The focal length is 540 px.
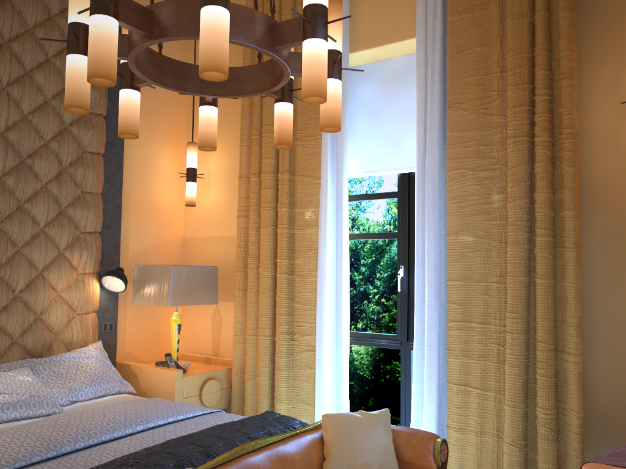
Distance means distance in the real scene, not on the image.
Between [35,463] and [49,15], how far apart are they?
2.93 metres

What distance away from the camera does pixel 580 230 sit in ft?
10.1

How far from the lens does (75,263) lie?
384 centimetres

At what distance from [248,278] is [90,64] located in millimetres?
2576

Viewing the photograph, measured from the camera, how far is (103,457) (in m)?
2.35

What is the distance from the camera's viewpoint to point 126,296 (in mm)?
4284

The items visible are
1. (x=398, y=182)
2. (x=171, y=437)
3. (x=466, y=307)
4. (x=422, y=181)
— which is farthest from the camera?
(x=398, y=182)

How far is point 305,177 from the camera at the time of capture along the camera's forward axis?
3927mm

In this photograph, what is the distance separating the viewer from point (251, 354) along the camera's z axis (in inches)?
159

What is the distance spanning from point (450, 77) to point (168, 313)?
294cm

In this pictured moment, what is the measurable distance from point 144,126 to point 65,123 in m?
0.76

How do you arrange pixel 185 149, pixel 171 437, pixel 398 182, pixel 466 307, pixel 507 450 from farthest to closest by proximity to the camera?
pixel 185 149
pixel 398 182
pixel 466 307
pixel 507 450
pixel 171 437

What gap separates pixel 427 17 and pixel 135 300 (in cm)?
286

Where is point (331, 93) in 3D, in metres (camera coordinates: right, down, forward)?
(0.07, -0.60, 2.15)

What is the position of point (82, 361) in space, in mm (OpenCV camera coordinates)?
(-1541, 775, 3618)

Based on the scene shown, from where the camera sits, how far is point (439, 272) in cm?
336

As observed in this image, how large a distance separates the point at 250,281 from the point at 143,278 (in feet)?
2.60

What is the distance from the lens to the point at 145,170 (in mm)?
4457

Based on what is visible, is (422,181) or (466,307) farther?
(422,181)

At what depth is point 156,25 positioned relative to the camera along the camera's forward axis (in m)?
1.82

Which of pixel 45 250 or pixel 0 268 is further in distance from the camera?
pixel 45 250

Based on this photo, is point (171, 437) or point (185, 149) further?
point (185, 149)

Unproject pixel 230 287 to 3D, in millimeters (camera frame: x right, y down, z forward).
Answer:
(-678, 342, 4471)
